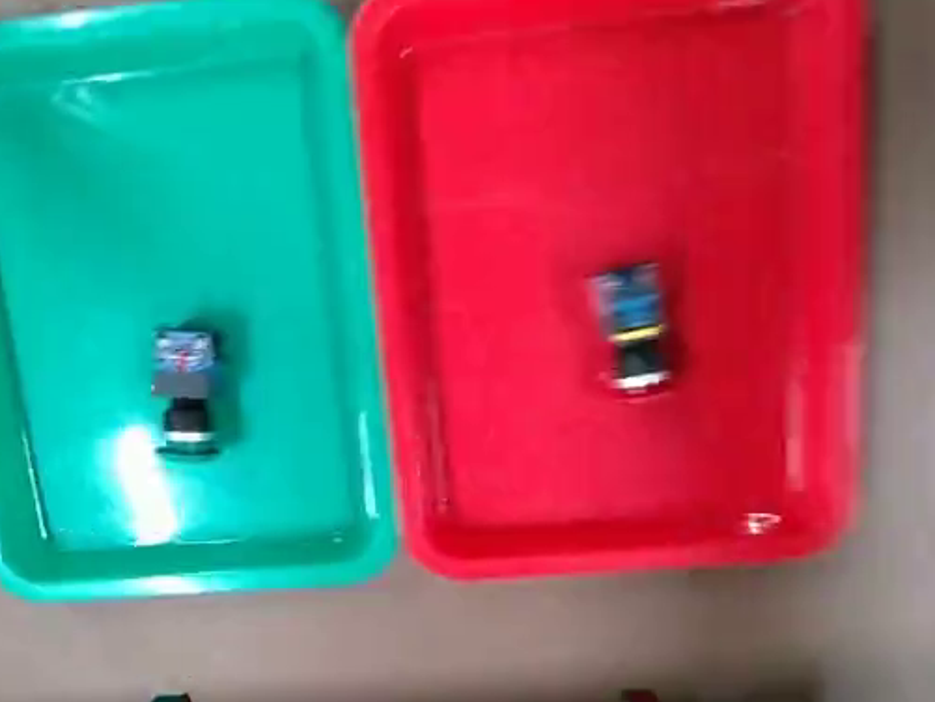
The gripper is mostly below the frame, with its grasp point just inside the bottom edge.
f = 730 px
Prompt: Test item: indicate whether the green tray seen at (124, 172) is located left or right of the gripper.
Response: The green tray seen at (124, 172) lies to the gripper's left.

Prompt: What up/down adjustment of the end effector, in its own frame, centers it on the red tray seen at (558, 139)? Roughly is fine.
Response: The TCP, moving up or down in the end effector's frame to center on the red tray seen at (558, 139), needs to go 195 mm up.

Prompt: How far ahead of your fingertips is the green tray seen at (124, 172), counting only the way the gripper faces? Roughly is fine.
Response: The gripper's remaining advance to be level with the green tray seen at (124, 172) is 292 mm.

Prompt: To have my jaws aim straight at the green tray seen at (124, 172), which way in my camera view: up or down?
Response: In the camera picture, the jaws need to travel toward the green tray seen at (124, 172) by going up.

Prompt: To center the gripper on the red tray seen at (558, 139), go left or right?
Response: The red tray seen at (558, 139) is positioned to the gripper's right.

